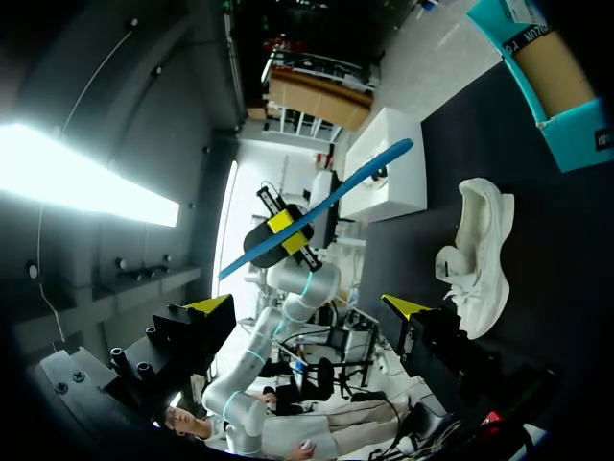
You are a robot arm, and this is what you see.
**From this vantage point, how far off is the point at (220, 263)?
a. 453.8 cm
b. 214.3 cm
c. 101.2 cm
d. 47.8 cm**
a. 453.8 cm

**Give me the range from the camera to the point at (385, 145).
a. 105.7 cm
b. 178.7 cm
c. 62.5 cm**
c. 62.5 cm

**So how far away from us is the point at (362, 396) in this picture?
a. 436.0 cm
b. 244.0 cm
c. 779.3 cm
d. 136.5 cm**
d. 136.5 cm

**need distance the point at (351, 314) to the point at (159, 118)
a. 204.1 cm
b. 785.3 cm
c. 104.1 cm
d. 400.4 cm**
d. 400.4 cm

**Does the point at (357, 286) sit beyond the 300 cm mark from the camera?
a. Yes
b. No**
b. No

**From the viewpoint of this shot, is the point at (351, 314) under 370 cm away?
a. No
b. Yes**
b. Yes

